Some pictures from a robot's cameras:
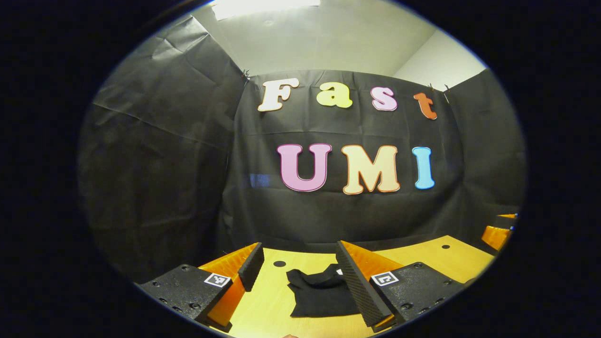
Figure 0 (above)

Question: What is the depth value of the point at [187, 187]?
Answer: The image puts the point at [187, 187] at a depth of 53.7 cm.

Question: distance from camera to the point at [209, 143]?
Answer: From the viewpoint of this photo, the point at [209, 143] is 70.0 cm away.

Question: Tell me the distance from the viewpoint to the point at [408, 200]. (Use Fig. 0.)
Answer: From where the picture was taken, the point at [408, 200] is about 68.7 cm away.

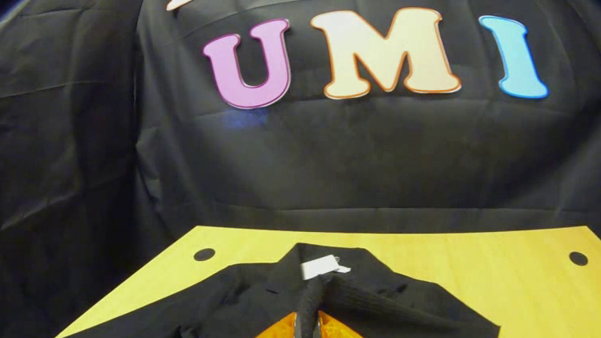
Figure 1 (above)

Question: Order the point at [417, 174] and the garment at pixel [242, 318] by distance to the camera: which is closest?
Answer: Of the garment at pixel [242, 318] and the point at [417, 174], the one nearer the lens is the garment at pixel [242, 318].

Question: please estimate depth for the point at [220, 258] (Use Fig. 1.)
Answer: The point at [220, 258] appears at a camera distance of 51.0 cm.

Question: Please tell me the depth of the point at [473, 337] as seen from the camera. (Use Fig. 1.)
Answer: The point at [473, 337] lies at roughly 19.8 cm from the camera.

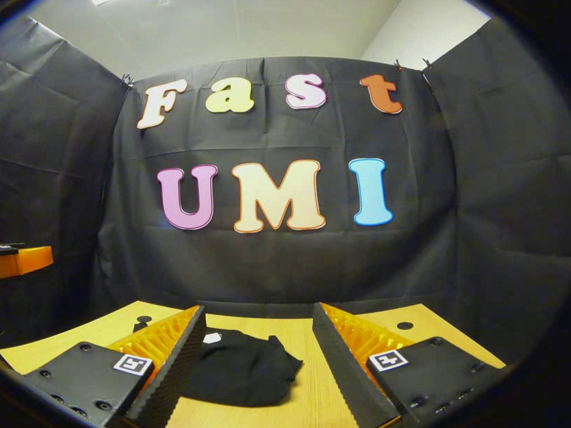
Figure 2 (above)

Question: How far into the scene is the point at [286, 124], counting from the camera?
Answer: From where the picture was taken, the point at [286, 124] is about 95.0 cm away.

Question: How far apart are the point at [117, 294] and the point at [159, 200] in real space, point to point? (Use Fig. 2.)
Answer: The distance separating the point at [117, 294] and the point at [159, 200] is roughly 58.0 cm.

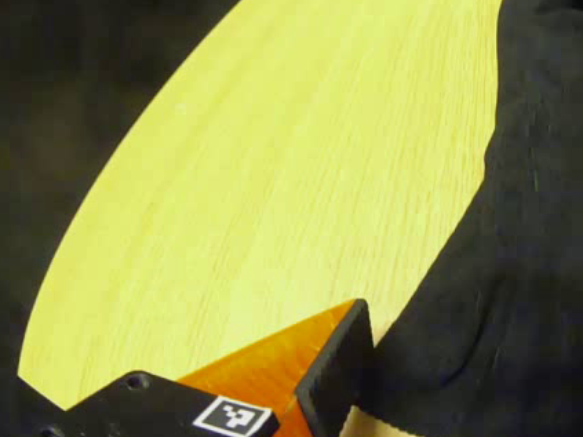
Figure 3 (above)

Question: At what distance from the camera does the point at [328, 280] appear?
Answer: Measured from the camera, the point at [328, 280] is 19.1 cm away.

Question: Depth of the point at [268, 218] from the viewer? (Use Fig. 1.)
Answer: From the lens, the point at [268, 218] is about 86.6 cm away.

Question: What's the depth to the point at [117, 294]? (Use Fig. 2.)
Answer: Looking through the camera, the point at [117, 294] is about 81.9 cm away.

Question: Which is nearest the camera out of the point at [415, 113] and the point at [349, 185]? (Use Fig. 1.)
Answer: Between the point at [349, 185] and the point at [415, 113], the nearer to the camera turns out to be the point at [415, 113].

